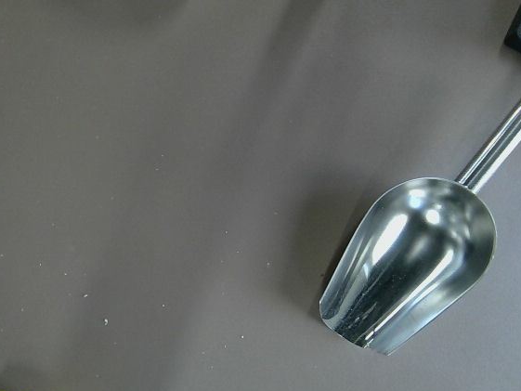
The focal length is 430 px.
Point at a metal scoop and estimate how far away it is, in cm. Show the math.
Pixel: (422, 246)
Opposite edges: (414, 179), (486, 266)
Apparent size = √((486 − 414)² + (266 − 179)²) = 113 px
Real size ≈ 8.2 cm
Depth = focal length × real size ÷ apparent size = 430 × 8.2 ÷ 113 = 31.2 cm
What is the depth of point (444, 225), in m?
0.329
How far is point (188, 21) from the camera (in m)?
0.356
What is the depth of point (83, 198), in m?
0.355
